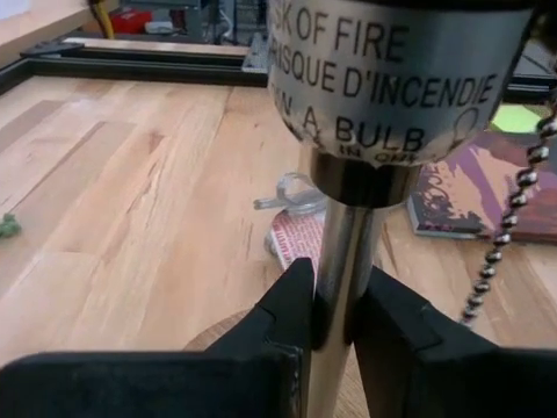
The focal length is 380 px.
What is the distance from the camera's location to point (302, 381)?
0.063 meters

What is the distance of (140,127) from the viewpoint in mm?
386

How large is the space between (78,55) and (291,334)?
565mm

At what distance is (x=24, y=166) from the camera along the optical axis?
0.322 metres

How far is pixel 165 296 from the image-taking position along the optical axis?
0.752 feet

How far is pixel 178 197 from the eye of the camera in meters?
0.302

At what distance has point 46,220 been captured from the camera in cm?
27.4

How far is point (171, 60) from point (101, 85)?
0.329ft

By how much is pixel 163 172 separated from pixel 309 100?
0.936 feet

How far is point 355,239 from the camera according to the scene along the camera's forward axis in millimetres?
75

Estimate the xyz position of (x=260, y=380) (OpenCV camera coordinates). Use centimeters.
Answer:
(-0.2, 1.6, 3.5)

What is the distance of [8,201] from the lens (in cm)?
28.7

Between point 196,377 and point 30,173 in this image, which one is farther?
point 30,173

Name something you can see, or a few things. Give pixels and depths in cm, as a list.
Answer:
- metal stem (335, 250): 7.7 cm
- silvery socket (391, 70): 5.4 cm

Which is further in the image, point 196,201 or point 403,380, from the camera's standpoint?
point 196,201

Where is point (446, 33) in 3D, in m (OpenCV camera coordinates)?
(0.024, -0.025, 0.051)

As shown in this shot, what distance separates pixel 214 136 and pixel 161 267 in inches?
6.82

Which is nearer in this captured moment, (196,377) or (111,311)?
(196,377)
